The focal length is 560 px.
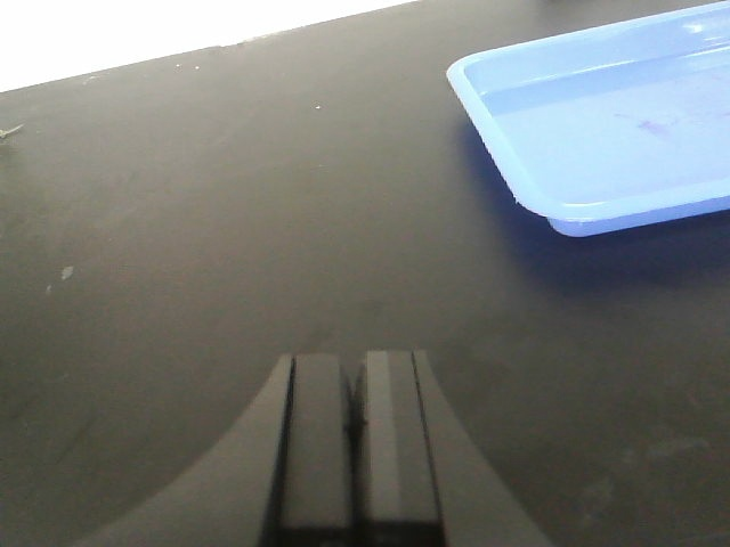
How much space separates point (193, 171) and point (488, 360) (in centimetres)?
32.0

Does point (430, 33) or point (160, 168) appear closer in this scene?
point (160, 168)

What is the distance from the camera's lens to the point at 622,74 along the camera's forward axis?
466mm

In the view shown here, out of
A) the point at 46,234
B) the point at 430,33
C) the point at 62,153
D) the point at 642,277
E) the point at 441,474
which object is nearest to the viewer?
the point at 441,474

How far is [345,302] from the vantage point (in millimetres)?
314

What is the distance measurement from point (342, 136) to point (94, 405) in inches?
11.40

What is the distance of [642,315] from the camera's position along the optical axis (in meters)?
0.27

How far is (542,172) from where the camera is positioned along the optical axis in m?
0.38

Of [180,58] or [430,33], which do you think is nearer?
[430,33]

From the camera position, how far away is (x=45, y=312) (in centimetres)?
36.0

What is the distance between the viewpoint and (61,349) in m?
0.33

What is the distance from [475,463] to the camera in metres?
0.08

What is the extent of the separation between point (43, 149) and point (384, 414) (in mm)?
610

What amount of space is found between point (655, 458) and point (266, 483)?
0.19 m

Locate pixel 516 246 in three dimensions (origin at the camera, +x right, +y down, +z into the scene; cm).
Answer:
(9.2, -0.2, 32.2)

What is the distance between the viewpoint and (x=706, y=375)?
0.779ft

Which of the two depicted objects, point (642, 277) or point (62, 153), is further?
point (62, 153)

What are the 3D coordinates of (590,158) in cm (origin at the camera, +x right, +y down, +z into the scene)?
(15.7, -6.1, 37.8)

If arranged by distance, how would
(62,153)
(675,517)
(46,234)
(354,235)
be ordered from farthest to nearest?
(62,153)
(46,234)
(354,235)
(675,517)

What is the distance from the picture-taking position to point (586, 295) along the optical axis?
283 mm

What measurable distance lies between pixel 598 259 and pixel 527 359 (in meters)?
0.08

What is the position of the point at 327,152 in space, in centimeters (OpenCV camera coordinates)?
(-2.3, -8.1, 46.3)

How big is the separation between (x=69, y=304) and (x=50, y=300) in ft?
0.06
